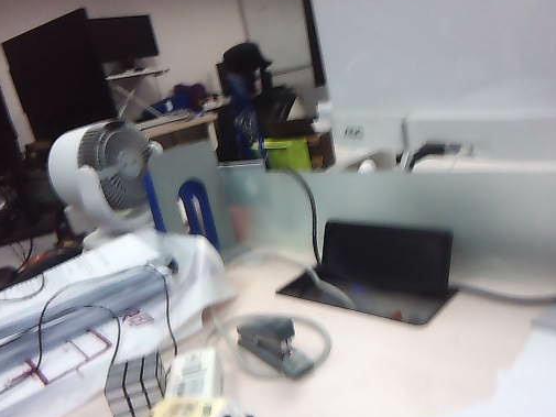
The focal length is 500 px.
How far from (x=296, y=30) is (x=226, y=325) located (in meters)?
4.660

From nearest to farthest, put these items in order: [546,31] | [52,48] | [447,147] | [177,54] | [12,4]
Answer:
[546,31]
[447,147]
[52,48]
[12,4]
[177,54]

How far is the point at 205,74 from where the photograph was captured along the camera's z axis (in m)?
4.402

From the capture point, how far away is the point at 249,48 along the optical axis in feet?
7.533

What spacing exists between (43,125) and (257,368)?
1428mm

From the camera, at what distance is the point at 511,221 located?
0.654 meters

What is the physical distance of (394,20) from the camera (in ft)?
2.807

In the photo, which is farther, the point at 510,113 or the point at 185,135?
the point at 185,135

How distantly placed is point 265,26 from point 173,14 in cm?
92.9

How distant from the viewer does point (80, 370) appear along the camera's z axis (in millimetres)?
648

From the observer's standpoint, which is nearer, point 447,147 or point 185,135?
point 447,147

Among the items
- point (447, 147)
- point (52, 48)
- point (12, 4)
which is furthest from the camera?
point (12, 4)

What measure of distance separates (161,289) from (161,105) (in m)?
3.473

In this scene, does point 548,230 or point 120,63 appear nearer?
point 548,230

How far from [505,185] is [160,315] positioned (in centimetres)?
51.2

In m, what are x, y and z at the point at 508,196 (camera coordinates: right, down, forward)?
(0.296, -0.015, 0.643)

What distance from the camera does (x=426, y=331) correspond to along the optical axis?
61.1 cm

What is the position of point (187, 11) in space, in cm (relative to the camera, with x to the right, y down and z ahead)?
(-75.1, -163.9, 426.2)

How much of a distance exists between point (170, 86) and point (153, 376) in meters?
3.891

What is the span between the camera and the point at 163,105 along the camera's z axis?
13.311 feet

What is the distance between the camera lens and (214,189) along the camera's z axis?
3.317 ft

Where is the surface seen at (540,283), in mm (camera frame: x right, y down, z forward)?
(345, 99, 655)

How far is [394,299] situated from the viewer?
704 mm
